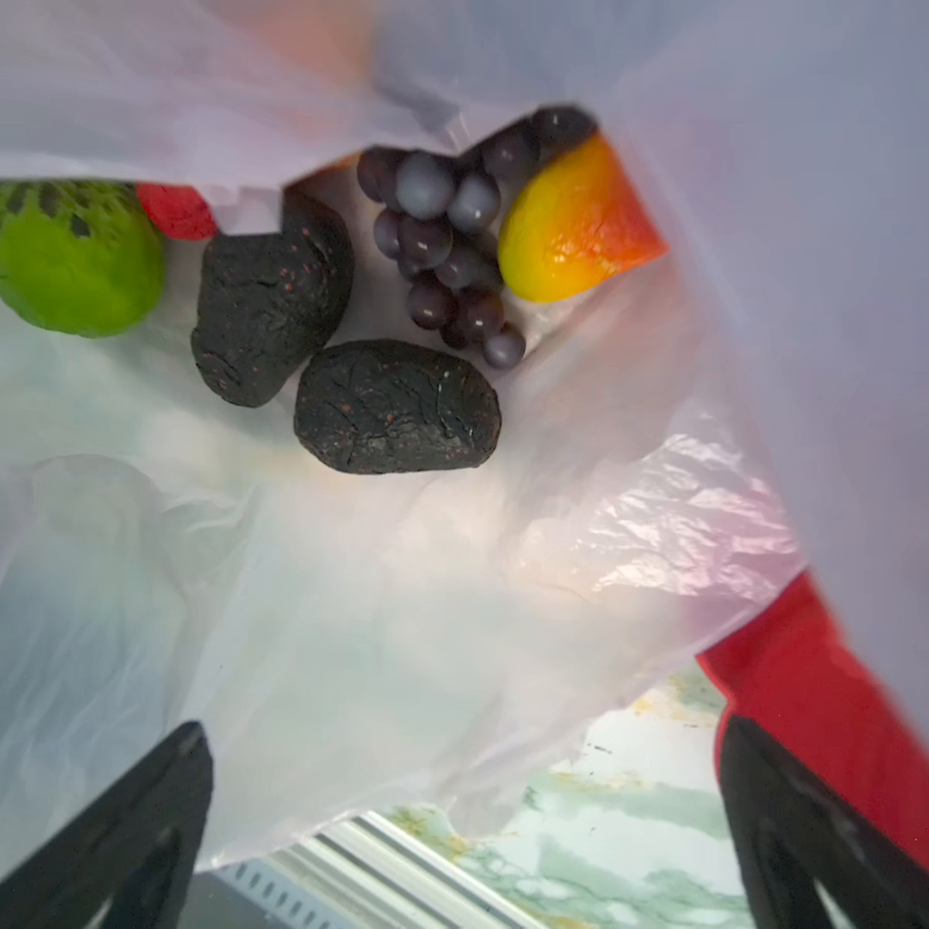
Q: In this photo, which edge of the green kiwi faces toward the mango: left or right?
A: right
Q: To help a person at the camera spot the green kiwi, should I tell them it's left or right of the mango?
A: left
